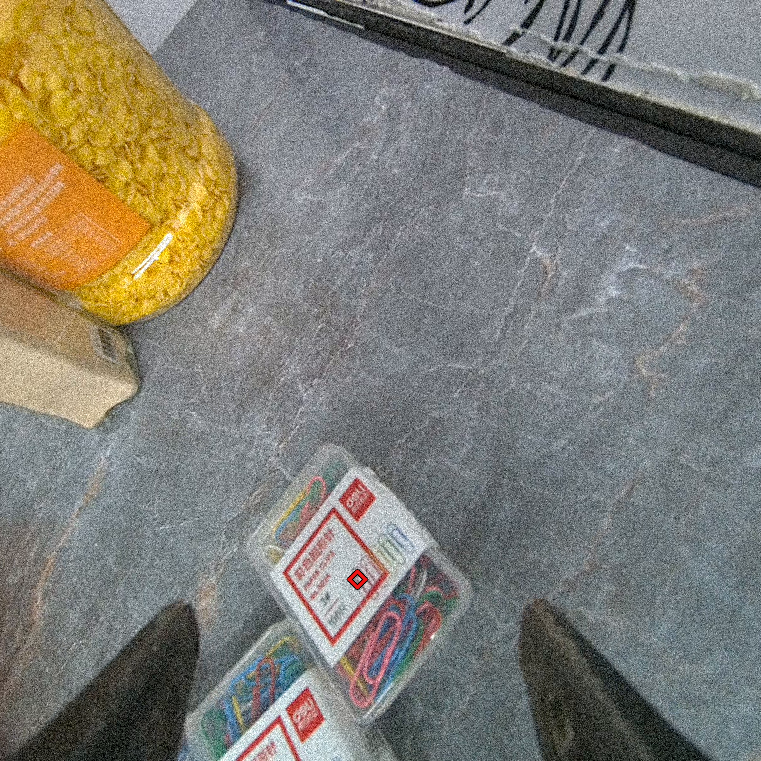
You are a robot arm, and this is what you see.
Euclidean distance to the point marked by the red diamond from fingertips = 4.3 centimeters
